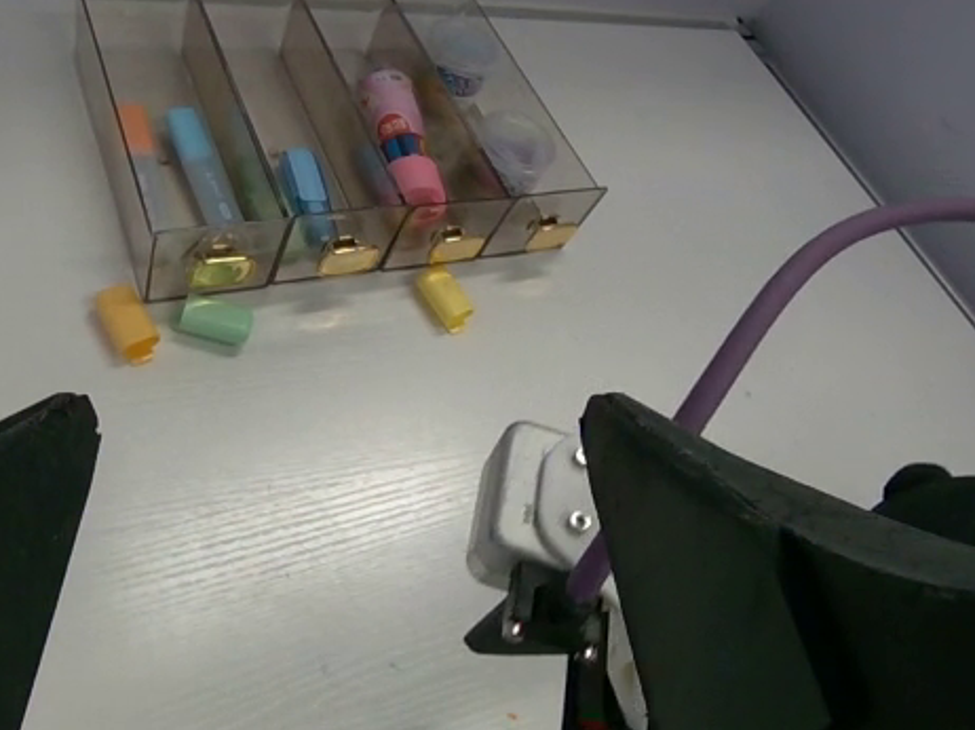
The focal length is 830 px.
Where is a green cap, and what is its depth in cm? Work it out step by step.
Pixel: (216, 319)
Opposite edges: (183, 311), (250, 329)
Span in pixels = sqrt((250 - 183)**2 + (329 - 311)**2) = 69 px
True span ~ 3.9 cm
Distance = focal length * true span / span in pixels = 830 * 3.9 / 69 = 46.9 cm
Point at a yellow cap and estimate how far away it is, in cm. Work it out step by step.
Pixel: (131, 330)
Opposite edges: (109, 288), (146, 362)
Span in pixels = sqrt((146 - 109)**2 + (362 - 288)**2) = 83 px
True span ~ 4.5 cm
Distance = focal length * true span / span in pixels = 830 * 4.5 / 83 = 45.0 cm
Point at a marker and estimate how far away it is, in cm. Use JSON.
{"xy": [197, 155], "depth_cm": 52.6}
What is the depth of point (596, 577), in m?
0.192
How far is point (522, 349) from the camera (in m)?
0.548
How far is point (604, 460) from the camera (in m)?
0.141
